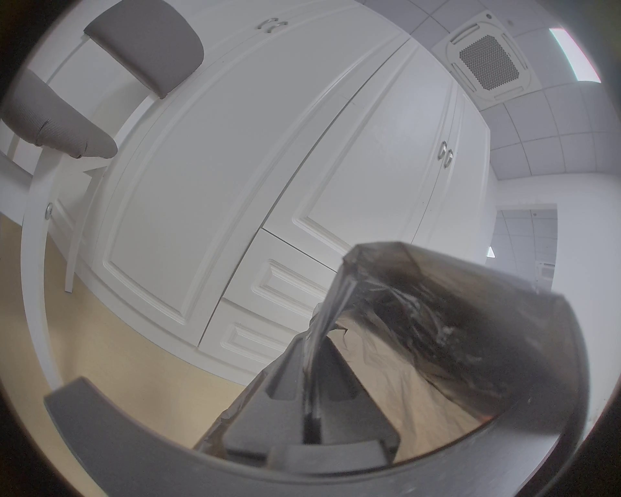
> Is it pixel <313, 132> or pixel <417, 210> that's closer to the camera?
pixel <313, 132>
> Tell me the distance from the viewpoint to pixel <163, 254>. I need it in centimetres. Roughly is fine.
31
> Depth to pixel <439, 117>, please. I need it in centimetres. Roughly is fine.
47
